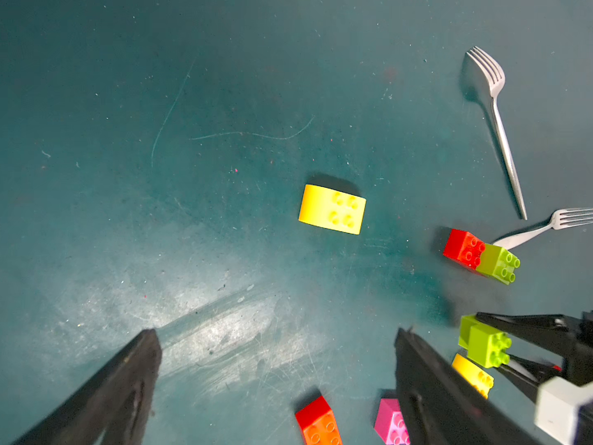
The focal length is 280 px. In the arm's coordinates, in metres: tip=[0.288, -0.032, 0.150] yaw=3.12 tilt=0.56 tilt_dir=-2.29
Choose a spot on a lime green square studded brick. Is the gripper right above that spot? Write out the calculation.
Lime green square studded brick: pixel (499, 264)
Where the gripper would land: (215, 250)
Gap right in the picture ≈ 0.294 m
Gap up in the picture ≈ -0.033 m
Picture right, in the arm's axes = (cos(yaw), sin(yaw)) = (cos(3.12), sin(3.12)) = (-1.000, 0.022)
Picture up, in the arm's axes = (-sin(yaw), cos(yaw)) = (-0.022, -1.000)
Move = gap right × picture right + gap up × picture up = 0.294 × (-1.000, 0.022) + (-0.033) × (-0.022, -1.000) = (-0.293, 0.039) m
Target = tip + move = (0.288, -0.032) + (-0.293, 0.039) = (-0.005, 0.007) m
Distance to move = √((-0.293)² + 0.039²) = 0.296 m
Lined up (within 0.02 m)? 0.296 ≥ 0.02, so no
